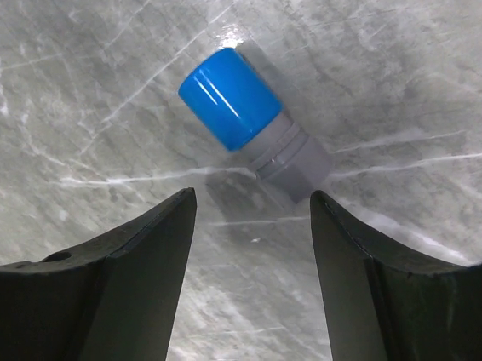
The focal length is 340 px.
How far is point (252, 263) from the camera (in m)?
0.176
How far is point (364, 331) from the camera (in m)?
0.069
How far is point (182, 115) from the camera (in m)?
0.151
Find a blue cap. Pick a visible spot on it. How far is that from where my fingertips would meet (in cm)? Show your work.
Where the fingertips would meet: pixel (250, 196), depth: about 14.9 cm
Blue cap: pixel (223, 92), depth: about 11.4 cm
Forward = object depth - fingertip depth = 11.4 - 14.9 = -3.5 cm
Right of the fingertips: about -0.8 cm
Down from the fingertips: about -4.0 cm
Straight-line distance = sqrt(forward^2 + right^2 + down^2) = sqrt((-3.5)^2 + (-0.8)^2 + (-4.0)^2) = 5.4 cm
